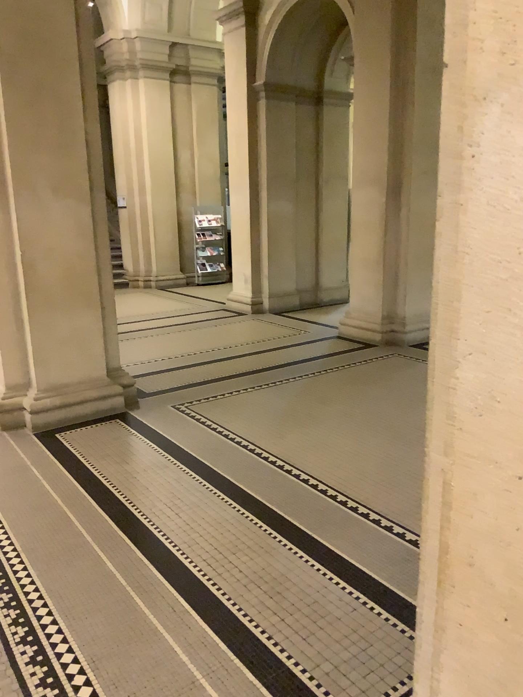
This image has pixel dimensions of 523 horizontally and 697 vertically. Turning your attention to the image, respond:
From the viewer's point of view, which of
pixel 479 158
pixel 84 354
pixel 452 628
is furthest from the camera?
pixel 84 354

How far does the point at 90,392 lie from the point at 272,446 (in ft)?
5.17

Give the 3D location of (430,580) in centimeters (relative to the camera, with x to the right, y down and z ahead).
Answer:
(35, 49, 118)

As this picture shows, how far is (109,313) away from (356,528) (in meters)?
2.76

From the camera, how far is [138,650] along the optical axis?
212 cm

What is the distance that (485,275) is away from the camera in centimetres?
96

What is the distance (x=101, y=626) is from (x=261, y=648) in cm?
64

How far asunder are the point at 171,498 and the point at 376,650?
4.84 feet

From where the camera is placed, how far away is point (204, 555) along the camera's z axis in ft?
8.81

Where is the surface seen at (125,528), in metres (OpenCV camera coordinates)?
(-0.68, 0.94, 2.91)

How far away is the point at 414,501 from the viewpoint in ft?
10.3

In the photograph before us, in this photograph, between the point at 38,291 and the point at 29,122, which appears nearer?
the point at 29,122

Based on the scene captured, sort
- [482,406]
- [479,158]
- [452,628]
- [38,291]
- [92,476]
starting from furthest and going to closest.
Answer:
[38,291] > [92,476] > [452,628] > [482,406] > [479,158]

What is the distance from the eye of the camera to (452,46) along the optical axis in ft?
3.45

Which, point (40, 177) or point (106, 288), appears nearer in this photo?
point (40, 177)

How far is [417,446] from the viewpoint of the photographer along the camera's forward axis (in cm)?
386

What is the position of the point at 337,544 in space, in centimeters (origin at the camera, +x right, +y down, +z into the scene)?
(37, 97, 275)

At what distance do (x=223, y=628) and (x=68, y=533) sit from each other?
106cm

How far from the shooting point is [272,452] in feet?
12.5

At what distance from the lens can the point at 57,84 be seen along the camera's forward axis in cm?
402

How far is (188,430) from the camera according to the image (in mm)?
4207

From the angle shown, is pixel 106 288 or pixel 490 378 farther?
pixel 106 288

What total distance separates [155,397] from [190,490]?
5.45 ft
